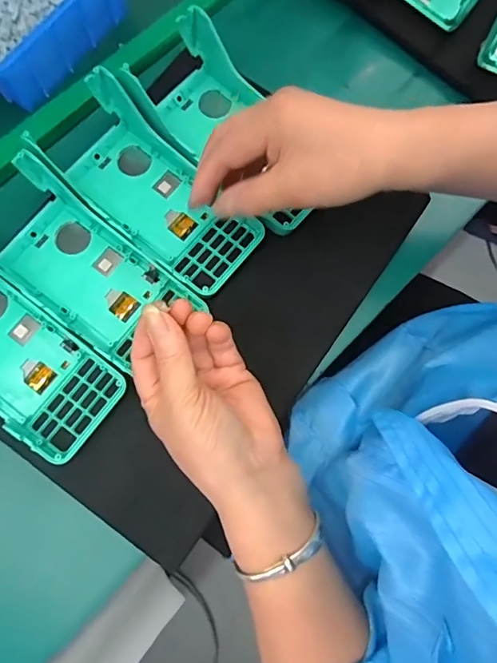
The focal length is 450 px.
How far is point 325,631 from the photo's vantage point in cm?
24.9

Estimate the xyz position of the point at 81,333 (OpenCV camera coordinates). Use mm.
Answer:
(-121, 1, 330)

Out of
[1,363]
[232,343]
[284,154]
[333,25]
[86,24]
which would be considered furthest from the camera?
[333,25]

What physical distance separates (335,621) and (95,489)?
6.91 inches

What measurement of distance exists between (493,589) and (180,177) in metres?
0.33

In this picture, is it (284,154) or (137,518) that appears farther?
(137,518)

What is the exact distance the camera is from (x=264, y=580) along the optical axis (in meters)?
0.25

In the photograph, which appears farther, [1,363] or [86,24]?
[86,24]

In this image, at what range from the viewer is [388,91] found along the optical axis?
410mm

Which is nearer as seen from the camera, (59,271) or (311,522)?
(311,522)

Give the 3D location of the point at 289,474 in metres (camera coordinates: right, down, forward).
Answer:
(0.025, 0.086, 0.272)

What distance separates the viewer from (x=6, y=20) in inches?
13.82

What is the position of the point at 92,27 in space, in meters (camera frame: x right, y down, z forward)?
(-0.126, -0.245, 0.364)

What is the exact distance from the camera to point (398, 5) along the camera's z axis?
0.39 meters

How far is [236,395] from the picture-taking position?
0.28m

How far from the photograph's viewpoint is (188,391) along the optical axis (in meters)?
0.26

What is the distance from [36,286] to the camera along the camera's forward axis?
337mm

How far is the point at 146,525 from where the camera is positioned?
31.8 centimetres

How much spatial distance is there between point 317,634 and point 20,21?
47.0 centimetres

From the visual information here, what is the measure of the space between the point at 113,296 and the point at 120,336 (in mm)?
31

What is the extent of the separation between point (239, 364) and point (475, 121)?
0.20m

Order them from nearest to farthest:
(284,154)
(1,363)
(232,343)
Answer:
(284,154) < (232,343) < (1,363)

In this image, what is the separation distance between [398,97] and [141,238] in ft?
0.88
